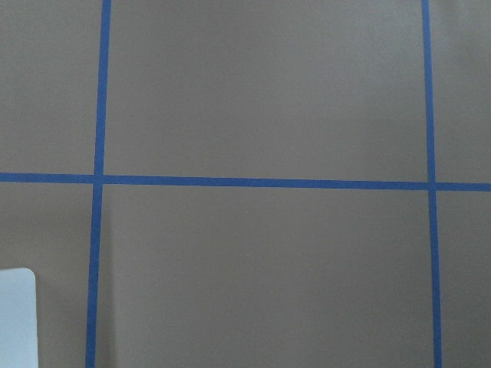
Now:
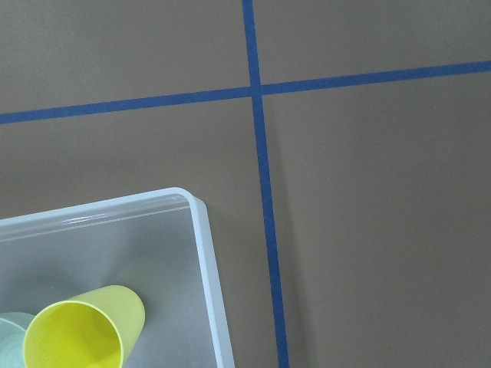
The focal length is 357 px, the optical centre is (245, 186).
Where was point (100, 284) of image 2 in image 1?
out of view
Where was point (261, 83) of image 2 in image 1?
[104, 173]
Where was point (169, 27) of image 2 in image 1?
[30, 115]
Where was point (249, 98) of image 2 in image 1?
[90, 185]
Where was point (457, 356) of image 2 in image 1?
out of view
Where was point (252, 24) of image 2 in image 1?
[104, 123]
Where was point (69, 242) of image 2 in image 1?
out of view
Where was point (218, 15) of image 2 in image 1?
[75, 111]
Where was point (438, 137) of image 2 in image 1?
[245, 236]
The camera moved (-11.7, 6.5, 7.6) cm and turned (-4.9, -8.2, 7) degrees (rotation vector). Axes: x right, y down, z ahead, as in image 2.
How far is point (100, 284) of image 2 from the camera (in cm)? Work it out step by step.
Match in image 1: out of view, so can't triangulate
Depth: about 34.0 cm
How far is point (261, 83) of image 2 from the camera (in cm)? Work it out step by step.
Match in image 1: (104, 173)
Lens distortion: small
Without the rotation = (104, 173) rotated by (4.9, 8.2, -7) degrees = (157, 157)
Disparity in x = 157 - 261 = -104 px
Pixels from centre = 157 - 245 = -88 px
Depth = (focal length * move right - pixels from centre * move ahead) / disparity = (357 * (-11.7) - (-88) * 7.6) / (-104) = (-4176.9 - (-668.8)) / (-104) = -3508.1 / (-104) = 33.7 cm
